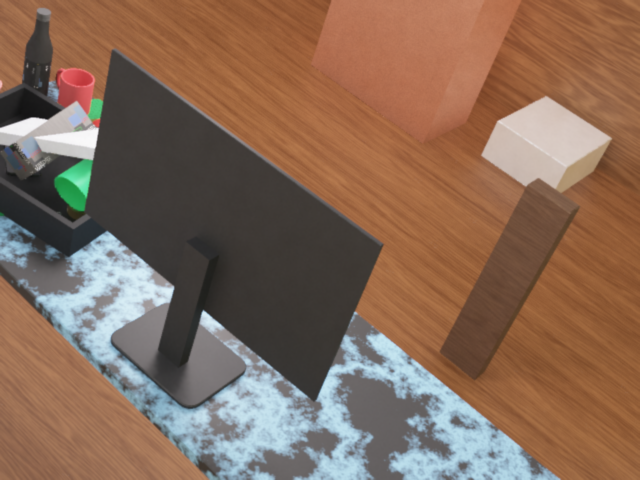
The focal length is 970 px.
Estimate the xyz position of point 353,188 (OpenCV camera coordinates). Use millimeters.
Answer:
(137, -211, 3984)

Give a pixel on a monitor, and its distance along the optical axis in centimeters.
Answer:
(220, 244), 162.1 centimeters

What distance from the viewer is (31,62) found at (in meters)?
2.199

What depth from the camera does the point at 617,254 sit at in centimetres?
417.1

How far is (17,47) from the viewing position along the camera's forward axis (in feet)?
13.336

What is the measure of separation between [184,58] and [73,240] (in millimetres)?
2608

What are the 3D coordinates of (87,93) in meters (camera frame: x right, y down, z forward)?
(-0.537, -0.338, 2.248)

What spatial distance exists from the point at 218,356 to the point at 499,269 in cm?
148.2

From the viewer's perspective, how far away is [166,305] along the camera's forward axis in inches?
74.34

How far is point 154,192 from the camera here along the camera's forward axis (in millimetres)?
1675

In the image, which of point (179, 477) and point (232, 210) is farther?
point (179, 477)

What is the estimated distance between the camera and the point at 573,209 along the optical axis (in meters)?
2.878

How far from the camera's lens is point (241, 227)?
157.4cm

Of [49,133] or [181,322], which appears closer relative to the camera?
[181,322]

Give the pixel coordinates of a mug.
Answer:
(75,88)

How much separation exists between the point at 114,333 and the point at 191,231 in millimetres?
285

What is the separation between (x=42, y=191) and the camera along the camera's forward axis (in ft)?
6.715

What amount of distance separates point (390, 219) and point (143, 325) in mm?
2166
